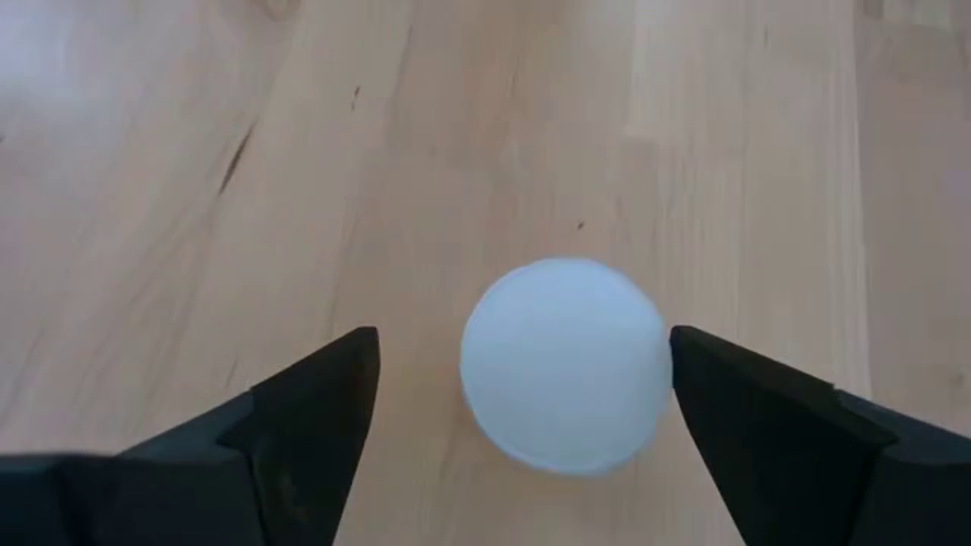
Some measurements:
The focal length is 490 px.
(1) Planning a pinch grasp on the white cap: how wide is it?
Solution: From the image, the width of the white cap is estimated at 4.4 cm.
